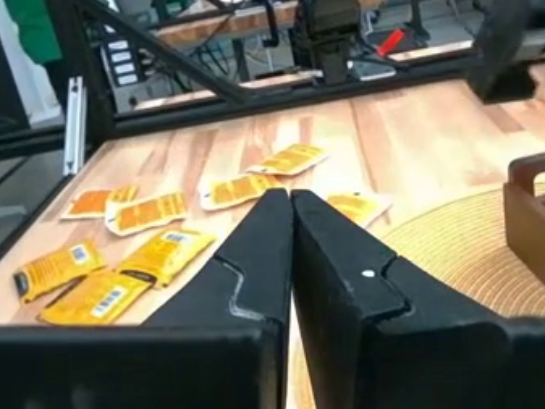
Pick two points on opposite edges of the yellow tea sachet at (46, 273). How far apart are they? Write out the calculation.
Real size ~ 7.4 cm
Endpoints: (17, 287), (96, 251)
Apparent size = sqrt((96 - 17)**2 + (287 - 251)**2) = 87 px
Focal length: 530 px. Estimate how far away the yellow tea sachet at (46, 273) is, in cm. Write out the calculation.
Depth = focal length * real size / apparent size = 530 * 7.4 / 87 = 45.1 cm
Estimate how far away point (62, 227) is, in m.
0.561
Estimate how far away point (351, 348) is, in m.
0.066
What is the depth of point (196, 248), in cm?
45.6
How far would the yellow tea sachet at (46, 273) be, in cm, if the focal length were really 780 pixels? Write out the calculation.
Depth = focal length * real size / apparent size = 780 * 7.4 / 87 = 66.3 cm
